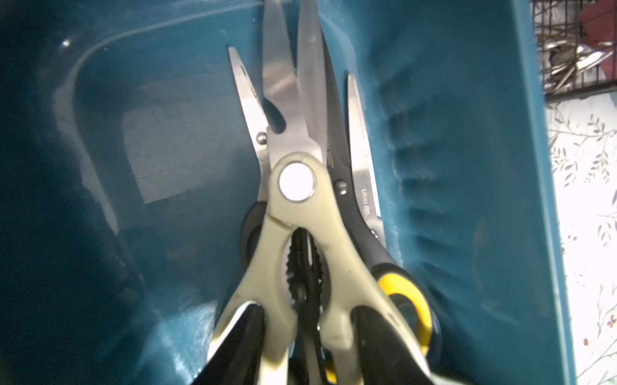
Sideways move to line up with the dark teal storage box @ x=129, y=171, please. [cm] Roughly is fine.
My estimate is 7 cm to the left.
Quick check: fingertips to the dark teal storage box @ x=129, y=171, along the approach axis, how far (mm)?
The dark teal storage box @ x=129, y=171 is 21 mm ahead.
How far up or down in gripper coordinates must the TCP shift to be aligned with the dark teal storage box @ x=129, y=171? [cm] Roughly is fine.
In gripper coordinates, the vertical correction needed to align with the dark teal storage box @ x=129, y=171 is 5 cm up.
